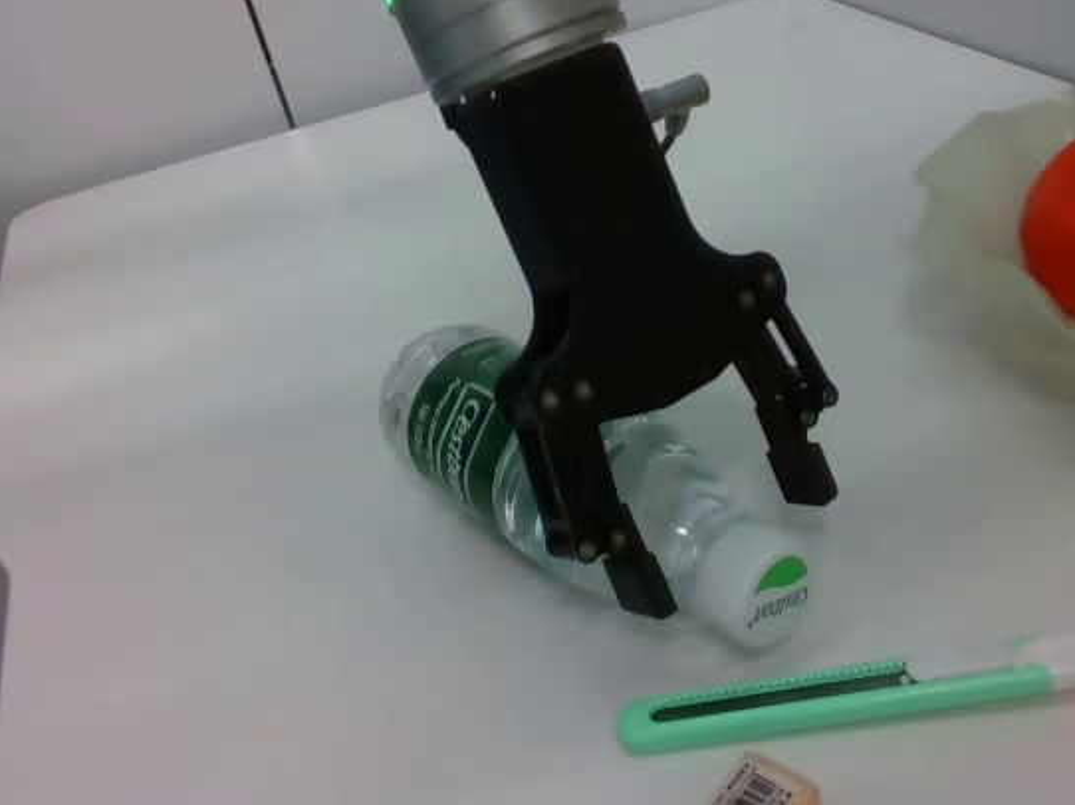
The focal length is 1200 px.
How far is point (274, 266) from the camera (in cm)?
66.6
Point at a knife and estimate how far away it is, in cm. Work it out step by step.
Location: (851, 696)
Edge pixels: (849, 666), (858, 723)
Apparent size = sqrt((858 - 849)^2 + (723 - 666)^2) = 58 px
Actual size: about 1.6 cm
Distance from the camera = focal length * actual size / apparent size = 1200 * 1.6 / 58 = 33.1 cm
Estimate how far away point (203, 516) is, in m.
0.469
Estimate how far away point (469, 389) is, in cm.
39.7
